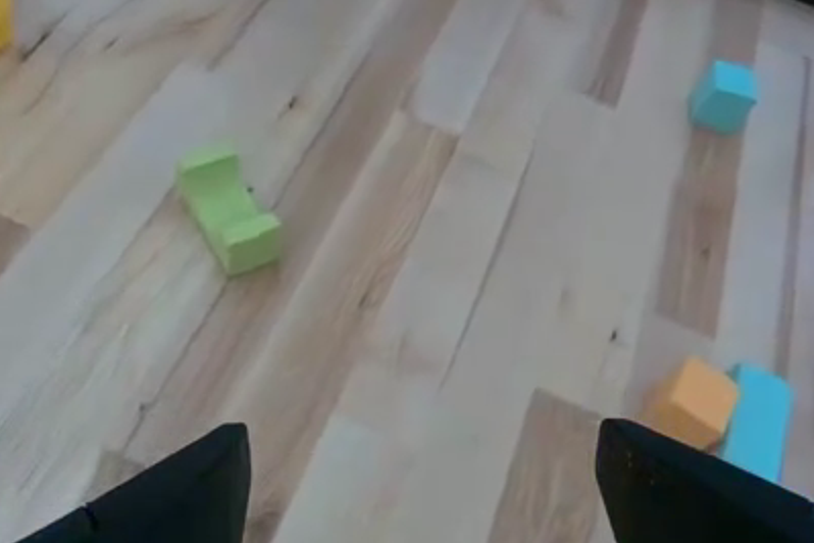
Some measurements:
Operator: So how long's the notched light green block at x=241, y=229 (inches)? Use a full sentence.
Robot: Along its longest axis, the notched light green block at x=241, y=229 measures 2.6 inches.
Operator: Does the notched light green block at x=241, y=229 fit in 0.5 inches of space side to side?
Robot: no
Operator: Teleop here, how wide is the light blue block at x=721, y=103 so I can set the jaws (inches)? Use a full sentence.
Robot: The light blue block at x=721, y=103 is roughly 1.4 inches across.
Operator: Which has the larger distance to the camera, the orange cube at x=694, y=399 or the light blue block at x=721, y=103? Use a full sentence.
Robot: Comparing how far the orange cube at x=694, y=399 and the light blue block at x=721, y=103 are from the camera, the farther is the light blue block.
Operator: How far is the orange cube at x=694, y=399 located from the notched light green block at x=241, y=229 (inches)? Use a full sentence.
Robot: Between the orange cube at x=694, y=399 and the notched light green block at x=241, y=229, the distance is 9.1 inches.
